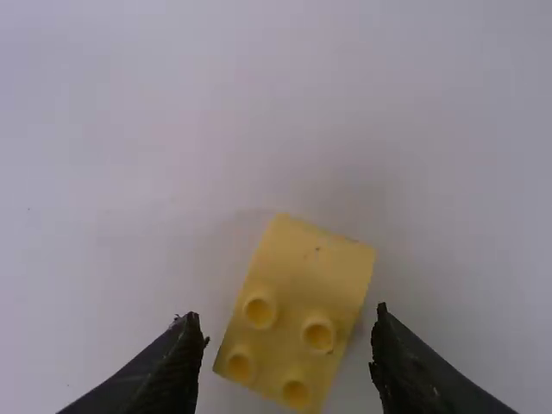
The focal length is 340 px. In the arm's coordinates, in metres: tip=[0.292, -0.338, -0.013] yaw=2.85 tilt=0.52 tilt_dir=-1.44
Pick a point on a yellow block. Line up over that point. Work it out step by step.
Yellow block: at (310, 269)
Going straight down, the gripper lands at: (285, 332)
Error right in the image ≈ 0.008 m
Error up in the image ≈ 0.019 m
Image right, in the arm's axes = (cos(yaw), sin(yaw)) = (cos(2.85), sin(2.85)) = (-0.958, 0.287)
Image up, in the arm's axes = (-sin(yaw), cos(yaw)) = (-0.287, -0.958)
Move = error right × image right + error up × image up = 0.008 × (-0.958, 0.287) + 0.019 × (-0.287, -0.958) = (-0.013, -0.016) m
New position = tip + move = (0.292, -0.338) + (-0.013, -0.016) = (0.279, -0.354) m
Distance to move = √((-0.013)² + (-0.016)²) = 0.021 m
Lined up to begin with (within 0.02 m)? 0.021 ≥ 0.02, so no
